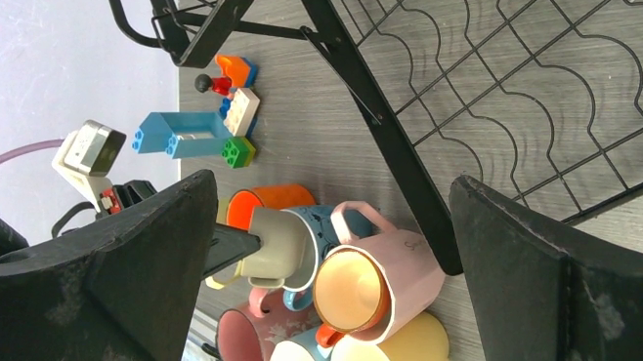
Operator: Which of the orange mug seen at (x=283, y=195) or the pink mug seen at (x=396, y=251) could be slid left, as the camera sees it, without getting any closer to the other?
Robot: the orange mug
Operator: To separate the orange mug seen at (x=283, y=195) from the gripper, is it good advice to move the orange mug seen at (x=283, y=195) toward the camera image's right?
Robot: no
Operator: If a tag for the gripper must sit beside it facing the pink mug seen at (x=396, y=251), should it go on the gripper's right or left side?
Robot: right
